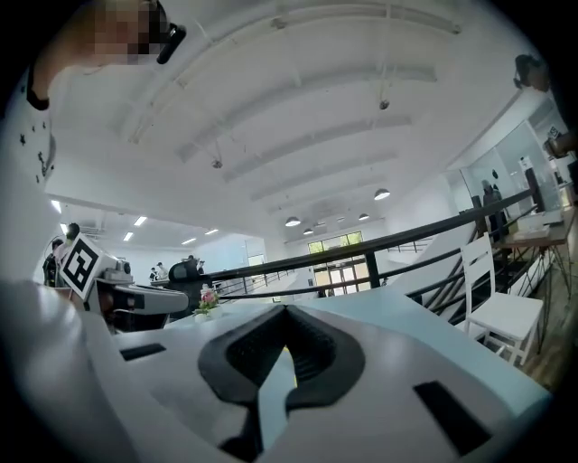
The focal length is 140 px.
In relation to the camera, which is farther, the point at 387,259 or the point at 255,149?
the point at 387,259

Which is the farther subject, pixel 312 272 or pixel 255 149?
pixel 312 272

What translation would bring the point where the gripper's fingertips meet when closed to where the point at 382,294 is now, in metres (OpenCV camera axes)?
(0.464, 0.231, 0.453)

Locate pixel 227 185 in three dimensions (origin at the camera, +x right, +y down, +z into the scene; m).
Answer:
(-1.935, -1.577, 3.924)

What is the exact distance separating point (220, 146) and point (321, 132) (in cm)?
236.8

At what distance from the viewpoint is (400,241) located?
0.71 meters

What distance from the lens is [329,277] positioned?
714.3 centimetres

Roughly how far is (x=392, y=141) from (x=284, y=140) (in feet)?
10.83

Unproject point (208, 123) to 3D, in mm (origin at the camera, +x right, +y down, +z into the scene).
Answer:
(-1465, -2047, 1843)

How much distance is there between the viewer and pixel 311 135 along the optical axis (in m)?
2.84

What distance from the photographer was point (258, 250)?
5.92 m

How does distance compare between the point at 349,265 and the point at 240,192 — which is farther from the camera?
the point at 349,265

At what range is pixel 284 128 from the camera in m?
2.52

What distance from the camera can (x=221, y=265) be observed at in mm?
5943

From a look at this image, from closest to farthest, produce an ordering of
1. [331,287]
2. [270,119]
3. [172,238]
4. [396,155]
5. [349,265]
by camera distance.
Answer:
[331,287] → [270,119] → [396,155] → [172,238] → [349,265]

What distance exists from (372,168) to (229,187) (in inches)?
194.90

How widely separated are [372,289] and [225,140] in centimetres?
338.5

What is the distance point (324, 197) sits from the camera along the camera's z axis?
5263 millimetres

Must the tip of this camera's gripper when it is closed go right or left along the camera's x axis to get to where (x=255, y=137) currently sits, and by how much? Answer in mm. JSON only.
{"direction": "left", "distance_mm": 736}

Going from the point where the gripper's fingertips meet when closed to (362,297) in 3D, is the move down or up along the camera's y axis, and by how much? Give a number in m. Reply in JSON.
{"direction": "down", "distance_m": 0.255}

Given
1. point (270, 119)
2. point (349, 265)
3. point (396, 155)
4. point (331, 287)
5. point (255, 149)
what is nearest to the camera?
point (331, 287)

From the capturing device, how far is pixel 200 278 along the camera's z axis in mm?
978

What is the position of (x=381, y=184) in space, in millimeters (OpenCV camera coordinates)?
(3818, -2107, 4790)

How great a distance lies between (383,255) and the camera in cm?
566.3

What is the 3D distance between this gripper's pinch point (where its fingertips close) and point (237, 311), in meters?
0.81

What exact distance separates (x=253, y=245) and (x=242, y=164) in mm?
3630

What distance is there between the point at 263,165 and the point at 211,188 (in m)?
1.62
